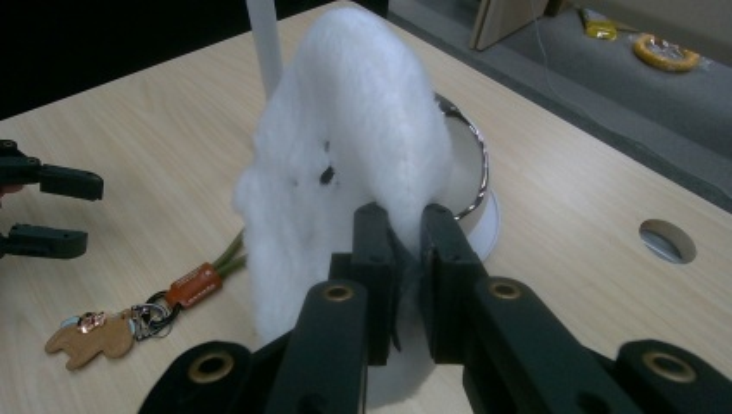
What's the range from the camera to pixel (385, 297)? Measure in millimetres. 78 mm
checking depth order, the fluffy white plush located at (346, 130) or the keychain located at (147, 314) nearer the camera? the fluffy white plush
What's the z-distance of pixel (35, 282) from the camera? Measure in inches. 11.4 in
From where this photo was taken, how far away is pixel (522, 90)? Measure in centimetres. 169.4 cm
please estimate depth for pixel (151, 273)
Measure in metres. 0.298 m
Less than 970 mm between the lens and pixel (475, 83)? yep
